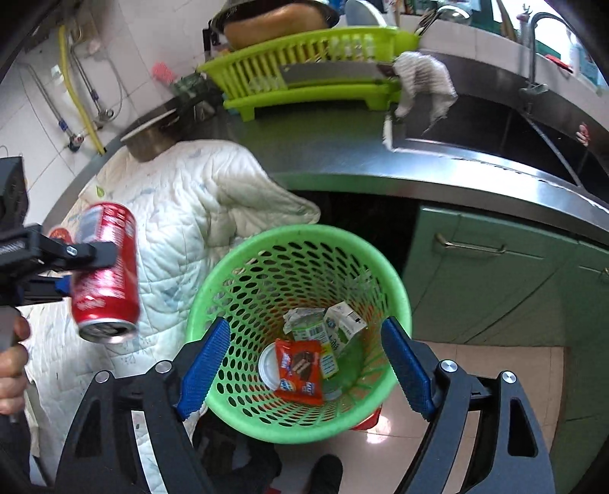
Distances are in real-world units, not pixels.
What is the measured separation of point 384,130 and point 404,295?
0.271 meters

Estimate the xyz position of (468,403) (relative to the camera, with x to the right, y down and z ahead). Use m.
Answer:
(0.052, 0.046, 0.050)

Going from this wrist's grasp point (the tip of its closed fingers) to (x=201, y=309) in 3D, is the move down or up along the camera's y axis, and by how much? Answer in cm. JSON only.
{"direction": "down", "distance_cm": 3.2}

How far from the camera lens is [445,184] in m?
0.241

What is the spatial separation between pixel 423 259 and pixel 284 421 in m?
0.330

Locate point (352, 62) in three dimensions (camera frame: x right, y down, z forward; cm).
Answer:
(8.1, -32.7, 28.1)

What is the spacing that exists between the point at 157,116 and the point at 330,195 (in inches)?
26.99

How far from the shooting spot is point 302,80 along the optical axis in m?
0.347

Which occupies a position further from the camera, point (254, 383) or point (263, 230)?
point (263, 230)

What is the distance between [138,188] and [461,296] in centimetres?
75.1

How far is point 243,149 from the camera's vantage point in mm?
364

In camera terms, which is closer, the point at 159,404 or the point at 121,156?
the point at 159,404

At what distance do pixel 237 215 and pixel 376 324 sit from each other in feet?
0.995

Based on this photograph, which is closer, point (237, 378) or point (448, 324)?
point (237, 378)

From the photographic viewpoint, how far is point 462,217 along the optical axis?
26.9 cm

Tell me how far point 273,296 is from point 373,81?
1.432 feet

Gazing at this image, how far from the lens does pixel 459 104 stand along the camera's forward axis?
18.18 inches

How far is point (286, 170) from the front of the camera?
31.1cm

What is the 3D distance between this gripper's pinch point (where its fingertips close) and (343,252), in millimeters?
206

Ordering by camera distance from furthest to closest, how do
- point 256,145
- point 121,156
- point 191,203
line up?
1. point 121,156
2. point 256,145
3. point 191,203

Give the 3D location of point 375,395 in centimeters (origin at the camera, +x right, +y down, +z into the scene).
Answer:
(6.8, 12.9, 18.7)

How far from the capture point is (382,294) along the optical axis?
273 mm

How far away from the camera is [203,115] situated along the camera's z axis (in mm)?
589

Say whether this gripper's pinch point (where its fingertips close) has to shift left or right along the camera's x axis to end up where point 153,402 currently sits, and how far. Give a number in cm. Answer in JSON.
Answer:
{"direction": "left", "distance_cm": 4.9}

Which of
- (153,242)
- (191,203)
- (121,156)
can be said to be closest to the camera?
(153,242)

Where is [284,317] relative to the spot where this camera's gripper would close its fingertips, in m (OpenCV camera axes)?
(-0.038, 0.079, 0.321)

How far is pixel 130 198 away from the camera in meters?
0.393
